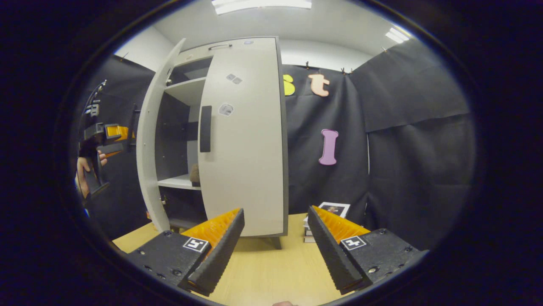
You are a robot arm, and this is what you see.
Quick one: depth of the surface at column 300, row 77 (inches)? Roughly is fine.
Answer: 37
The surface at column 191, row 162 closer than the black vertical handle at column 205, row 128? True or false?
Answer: False.
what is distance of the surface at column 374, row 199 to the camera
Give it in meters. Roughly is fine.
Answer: 0.83
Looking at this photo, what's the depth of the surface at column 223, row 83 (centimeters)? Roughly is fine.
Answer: 35
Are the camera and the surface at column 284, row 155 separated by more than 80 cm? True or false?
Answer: False.
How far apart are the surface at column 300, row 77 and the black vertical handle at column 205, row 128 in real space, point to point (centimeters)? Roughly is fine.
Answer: 100
